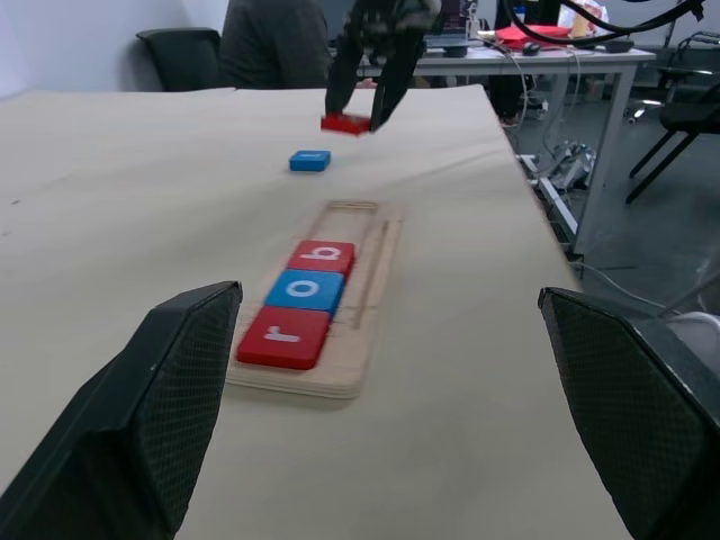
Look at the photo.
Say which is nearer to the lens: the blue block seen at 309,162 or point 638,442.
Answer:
Point 638,442.
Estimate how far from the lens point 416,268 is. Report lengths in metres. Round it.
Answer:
Approximately 0.23 m.
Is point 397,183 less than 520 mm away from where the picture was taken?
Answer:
Yes.
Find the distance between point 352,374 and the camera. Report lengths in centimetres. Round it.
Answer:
Approximately 16 cm.
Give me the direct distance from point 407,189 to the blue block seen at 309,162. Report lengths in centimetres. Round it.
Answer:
Approximately 9 cm.
